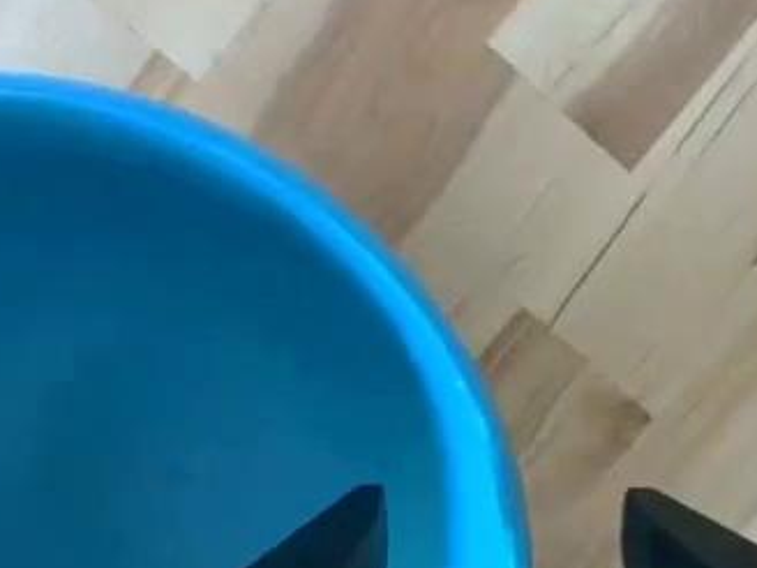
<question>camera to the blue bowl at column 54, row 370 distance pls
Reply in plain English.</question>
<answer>It's about 0.164 m away.</answer>
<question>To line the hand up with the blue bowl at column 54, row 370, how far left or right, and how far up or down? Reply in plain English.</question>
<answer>Shift 0.097 m to the left and 0.005 m up.</answer>
